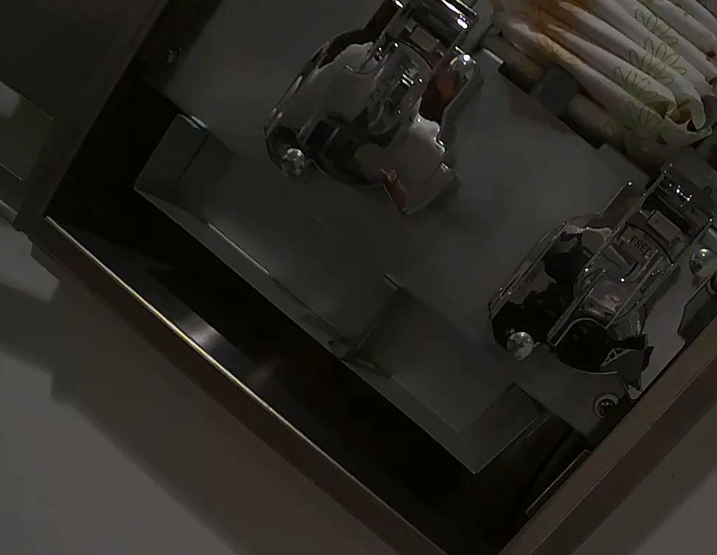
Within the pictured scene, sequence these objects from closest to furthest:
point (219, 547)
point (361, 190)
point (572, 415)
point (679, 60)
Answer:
point (679, 60)
point (572, 415)
point (361, 190)
point (219, 547)

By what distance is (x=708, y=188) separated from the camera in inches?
10.70

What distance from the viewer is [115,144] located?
0.339 meters

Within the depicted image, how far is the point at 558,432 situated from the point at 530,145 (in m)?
0.124

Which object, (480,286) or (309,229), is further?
(309,229)

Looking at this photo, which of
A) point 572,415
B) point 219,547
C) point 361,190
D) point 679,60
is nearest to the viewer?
point 679,60

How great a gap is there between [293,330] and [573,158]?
145 millimetres

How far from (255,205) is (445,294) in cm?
9.9

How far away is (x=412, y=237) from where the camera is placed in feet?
0.992

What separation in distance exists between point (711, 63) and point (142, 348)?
0.315 m

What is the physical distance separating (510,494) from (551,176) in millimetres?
139

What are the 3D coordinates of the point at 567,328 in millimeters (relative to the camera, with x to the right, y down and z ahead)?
(84, 19, 270)

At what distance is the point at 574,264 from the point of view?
0.887ft

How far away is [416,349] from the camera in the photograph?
30.9cm

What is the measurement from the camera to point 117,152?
34.0 centimetres

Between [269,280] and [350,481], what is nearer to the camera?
[350,481]

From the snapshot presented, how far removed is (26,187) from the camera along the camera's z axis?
0.362 metres

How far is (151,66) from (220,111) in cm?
4.0

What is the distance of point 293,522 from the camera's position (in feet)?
1.193

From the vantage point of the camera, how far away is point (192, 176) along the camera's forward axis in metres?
0.335

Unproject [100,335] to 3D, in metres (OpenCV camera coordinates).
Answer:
(-0.149, 0.031, 0.395)

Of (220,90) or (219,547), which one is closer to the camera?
(220,90)

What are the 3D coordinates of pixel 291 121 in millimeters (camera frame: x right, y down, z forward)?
(-29, -67, 304)
